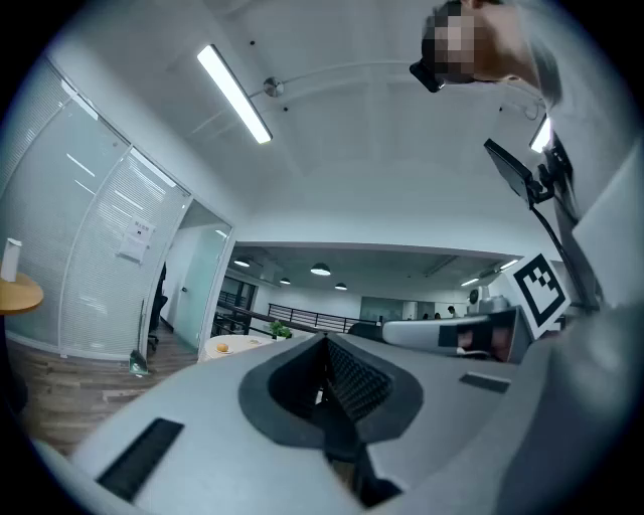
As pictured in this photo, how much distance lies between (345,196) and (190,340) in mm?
3610

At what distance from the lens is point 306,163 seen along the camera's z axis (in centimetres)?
267.4

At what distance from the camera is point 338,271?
7855 mm

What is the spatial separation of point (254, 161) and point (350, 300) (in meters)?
6.88

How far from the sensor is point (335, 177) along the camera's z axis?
2536mm

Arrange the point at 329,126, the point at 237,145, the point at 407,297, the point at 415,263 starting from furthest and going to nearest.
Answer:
the point at 407,297, the point at 415,263, the point at 237,145, the point at 329,126

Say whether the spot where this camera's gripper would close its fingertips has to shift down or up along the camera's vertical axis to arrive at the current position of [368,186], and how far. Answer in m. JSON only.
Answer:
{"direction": "up", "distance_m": 1.237}

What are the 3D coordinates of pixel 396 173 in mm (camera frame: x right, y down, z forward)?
(1263, -1449, 2202)

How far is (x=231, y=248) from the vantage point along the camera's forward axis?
2.58 m

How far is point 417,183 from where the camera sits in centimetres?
203.5

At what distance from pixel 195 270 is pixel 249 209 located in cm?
158.5

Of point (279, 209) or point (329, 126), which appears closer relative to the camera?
point (329, 126)

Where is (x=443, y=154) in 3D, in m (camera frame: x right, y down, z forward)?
(2.027, -1.759, 1.822)

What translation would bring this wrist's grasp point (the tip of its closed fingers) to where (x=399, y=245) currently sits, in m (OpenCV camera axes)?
(1.011, -0.228, 1.737)

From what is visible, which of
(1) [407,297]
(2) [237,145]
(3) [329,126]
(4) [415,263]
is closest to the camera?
(3) [329,126]

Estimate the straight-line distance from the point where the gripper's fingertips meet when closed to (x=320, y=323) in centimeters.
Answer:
797.7

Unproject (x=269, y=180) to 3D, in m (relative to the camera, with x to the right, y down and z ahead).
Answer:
(-1.188, -1.779, 3.089)

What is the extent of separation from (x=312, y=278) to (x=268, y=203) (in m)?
5.78

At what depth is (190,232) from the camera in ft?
6.77

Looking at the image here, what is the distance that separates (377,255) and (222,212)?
5.24 metres

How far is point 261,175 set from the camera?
294.5cm

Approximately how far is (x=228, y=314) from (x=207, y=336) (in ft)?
16.69

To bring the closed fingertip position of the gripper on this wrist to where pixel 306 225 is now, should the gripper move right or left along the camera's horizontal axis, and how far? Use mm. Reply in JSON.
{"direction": "left", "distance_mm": 254}

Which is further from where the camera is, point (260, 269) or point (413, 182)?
point (260, 269)

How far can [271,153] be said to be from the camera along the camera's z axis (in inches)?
94.44

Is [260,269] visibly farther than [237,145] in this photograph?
Yes

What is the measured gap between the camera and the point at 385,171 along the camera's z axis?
227.5 centimetres
